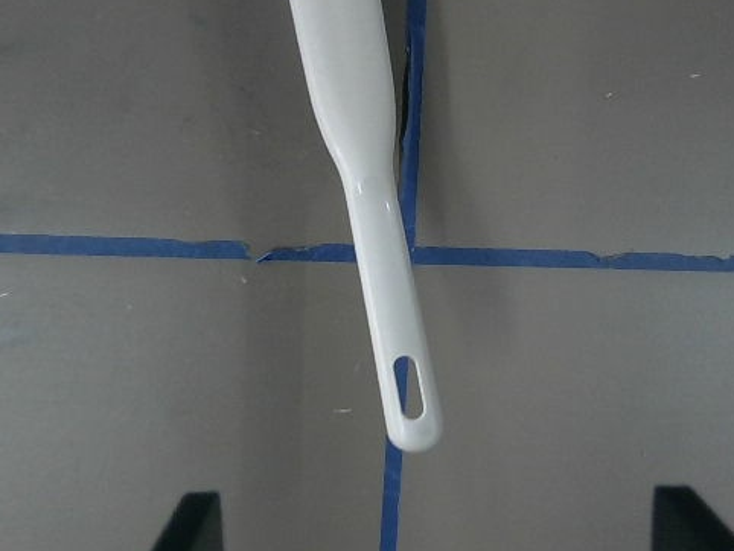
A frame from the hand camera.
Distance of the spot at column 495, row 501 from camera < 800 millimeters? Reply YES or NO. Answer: YES
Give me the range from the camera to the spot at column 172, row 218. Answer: ~385 millimeters
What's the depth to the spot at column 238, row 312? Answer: ~398 millimeters
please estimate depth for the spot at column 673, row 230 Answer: ~405 millimeters
